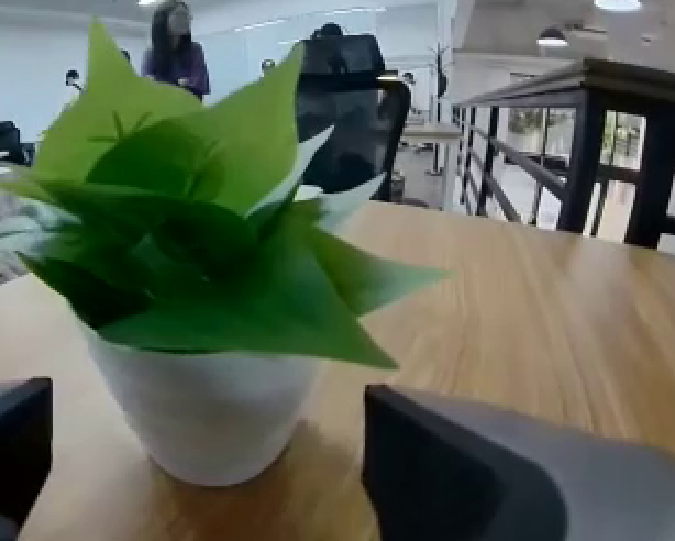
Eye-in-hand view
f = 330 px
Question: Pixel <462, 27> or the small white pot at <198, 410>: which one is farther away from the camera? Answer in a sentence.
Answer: The farther one is pixel <462, 27>.

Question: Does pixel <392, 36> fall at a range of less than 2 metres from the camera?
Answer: no

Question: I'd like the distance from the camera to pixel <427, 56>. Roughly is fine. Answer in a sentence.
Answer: The camera is 4.4 metres from pixel <427, 56>.

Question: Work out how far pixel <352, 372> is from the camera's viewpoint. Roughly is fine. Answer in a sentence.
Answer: It's roughly 0.2 metres from the lens.

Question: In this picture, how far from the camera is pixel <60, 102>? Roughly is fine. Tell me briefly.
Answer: 3.7 metres.

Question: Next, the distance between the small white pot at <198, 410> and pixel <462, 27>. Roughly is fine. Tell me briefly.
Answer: Roughly 5.6 metres.

